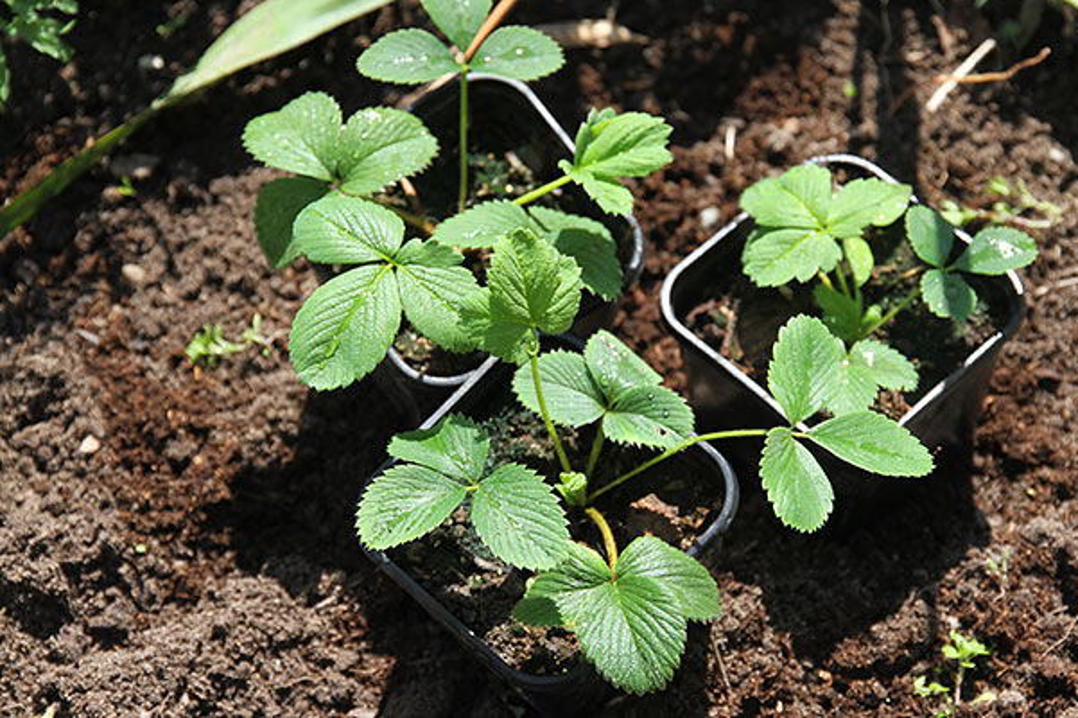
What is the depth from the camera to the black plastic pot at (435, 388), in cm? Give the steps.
Opposite edges: (426, 86), (424, 422)
True span across the view ≈ 11.7 cm
Span in the image = √((426 - 424)² + (422 - 86)²) = 336 px
Focal length ≈ 2520 px
Distance = focal length × true span / span in the image = 2520 × 11.7 / 336 = 87.8 cm
